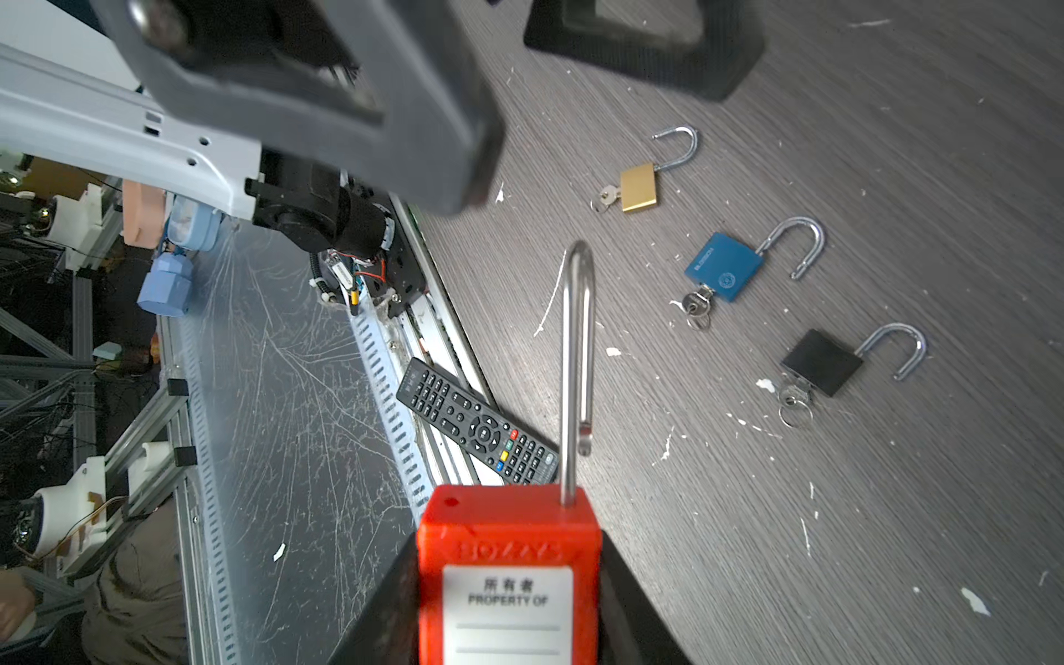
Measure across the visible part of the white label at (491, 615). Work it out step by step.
Actual span ≈ 2.6 cm
Edges: (443, 615), (572, 615)
Span in pixels = 572 - 443 = 129 px
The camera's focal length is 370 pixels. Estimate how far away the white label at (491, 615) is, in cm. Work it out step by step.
Distance from the camera = focal length × actual span / span in pixels = 370 × 2.6 / 129 = 7.5 cm
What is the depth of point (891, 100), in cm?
24.3
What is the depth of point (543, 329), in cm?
33.9
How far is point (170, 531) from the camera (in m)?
0.603
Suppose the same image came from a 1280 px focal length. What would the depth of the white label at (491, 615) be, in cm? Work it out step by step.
Distance from the camera = focal length × actual span / span in pixels = 1280 × 2.6 / 129 = 25.8 cm
